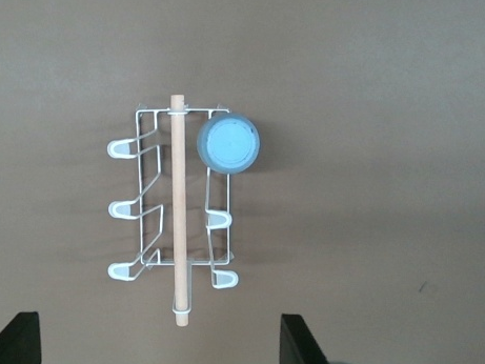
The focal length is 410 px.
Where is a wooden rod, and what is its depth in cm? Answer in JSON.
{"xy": [177, 208], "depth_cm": 42.7}
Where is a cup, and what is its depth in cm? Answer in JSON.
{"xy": [226, 142], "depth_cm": 42.7}
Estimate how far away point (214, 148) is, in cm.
42.9
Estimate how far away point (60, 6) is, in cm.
56.0
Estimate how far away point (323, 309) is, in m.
0.624
